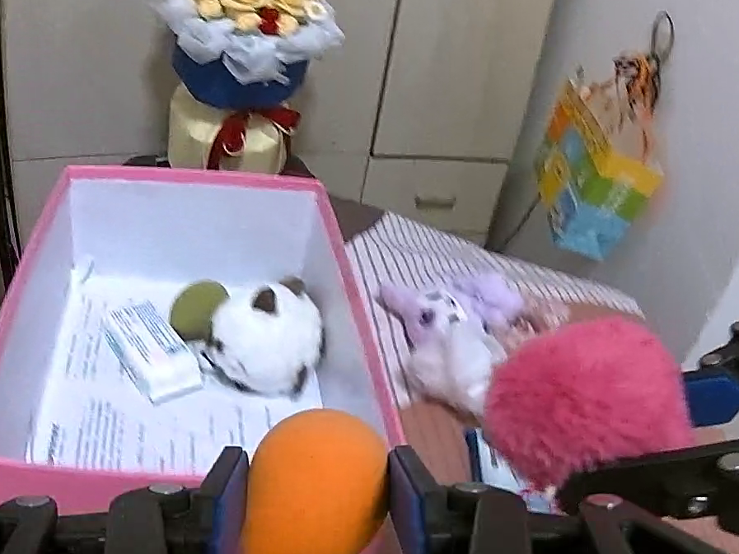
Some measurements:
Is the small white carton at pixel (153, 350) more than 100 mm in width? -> No.
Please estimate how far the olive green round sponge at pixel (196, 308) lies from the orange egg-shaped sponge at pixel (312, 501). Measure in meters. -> About 0.331 m.
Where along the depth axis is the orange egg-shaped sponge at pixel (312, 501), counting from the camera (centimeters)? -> About 13.3 cm.
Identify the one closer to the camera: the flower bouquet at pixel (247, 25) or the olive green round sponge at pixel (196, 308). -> The olive green round sponge.
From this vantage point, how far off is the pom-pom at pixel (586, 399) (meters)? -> About 0.148 m.
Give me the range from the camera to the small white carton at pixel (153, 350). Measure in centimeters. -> About 42.1 cm.
